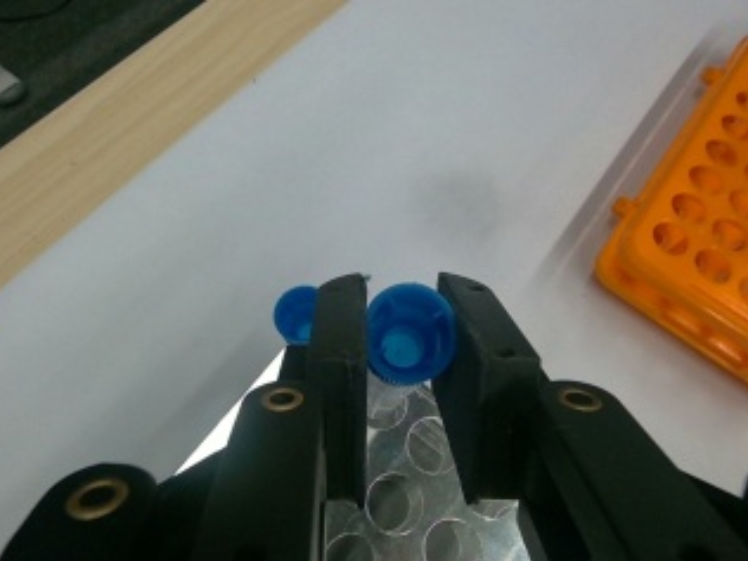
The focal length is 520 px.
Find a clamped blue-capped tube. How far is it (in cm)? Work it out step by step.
Location: (410, 313)
Edge pixels: (411, 285), (411, 384)
Apparent span = 384 - 285 = 99 px
Physical span ~ 1.8 cm
Distance = focal length * physical span / apparent span = 520 * 1.8 / 99 = 9.5 cm
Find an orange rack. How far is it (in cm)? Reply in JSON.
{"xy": [734, 183], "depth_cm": 26.0}
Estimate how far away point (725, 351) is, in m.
0.253
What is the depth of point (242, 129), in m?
0.320
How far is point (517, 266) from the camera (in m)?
0.291
